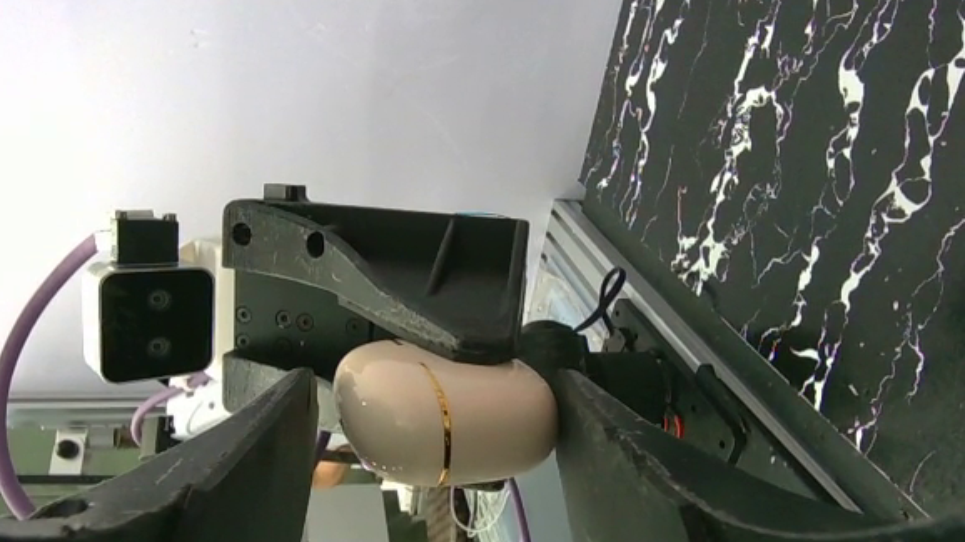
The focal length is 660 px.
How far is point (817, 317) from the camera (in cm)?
39.3
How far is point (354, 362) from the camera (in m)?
0.143
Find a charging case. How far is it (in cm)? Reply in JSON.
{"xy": [428, 419], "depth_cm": 12.4}
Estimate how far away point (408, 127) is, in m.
0.713
